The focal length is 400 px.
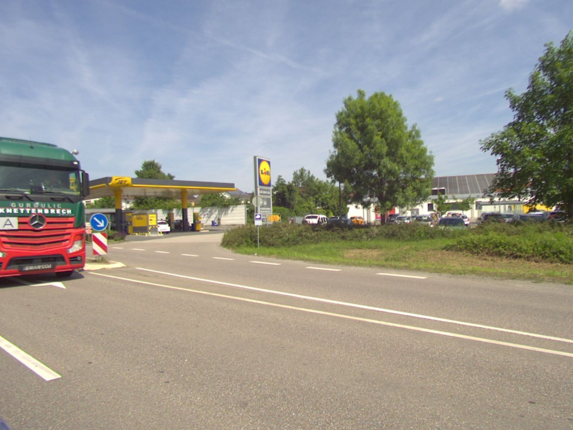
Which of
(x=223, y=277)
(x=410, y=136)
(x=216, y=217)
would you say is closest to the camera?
(x=223, y=277)

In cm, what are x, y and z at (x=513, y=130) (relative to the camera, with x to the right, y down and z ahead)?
(1066, -385, 1823)

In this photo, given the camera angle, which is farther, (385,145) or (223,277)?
(385,145)

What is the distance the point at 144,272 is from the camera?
1288 centimetres

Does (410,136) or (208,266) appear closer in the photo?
(208,266)

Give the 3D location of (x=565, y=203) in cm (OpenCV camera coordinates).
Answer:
(1360, -56, 1879)

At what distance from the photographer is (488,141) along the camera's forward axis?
20.7m

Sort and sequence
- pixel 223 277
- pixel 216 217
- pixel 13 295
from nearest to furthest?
pixel 13 295, pixel 223 277, pixel 216 217

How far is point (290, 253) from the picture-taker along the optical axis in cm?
1838

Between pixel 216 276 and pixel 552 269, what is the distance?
33.2 ft

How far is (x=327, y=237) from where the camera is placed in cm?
2074

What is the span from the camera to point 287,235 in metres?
21.6

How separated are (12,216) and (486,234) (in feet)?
58.2

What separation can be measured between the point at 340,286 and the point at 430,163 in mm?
12992

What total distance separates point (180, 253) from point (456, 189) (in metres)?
63.5

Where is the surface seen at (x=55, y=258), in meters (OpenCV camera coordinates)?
(-6.49, 1.20, 11.56)

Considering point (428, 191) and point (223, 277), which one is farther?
point (428, 191)

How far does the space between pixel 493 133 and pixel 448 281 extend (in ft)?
41.6

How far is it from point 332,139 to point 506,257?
10109 mm

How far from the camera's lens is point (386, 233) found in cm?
1980

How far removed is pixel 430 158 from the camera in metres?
20.1

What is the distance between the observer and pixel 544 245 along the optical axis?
13.5m

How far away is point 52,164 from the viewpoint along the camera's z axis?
11.8m
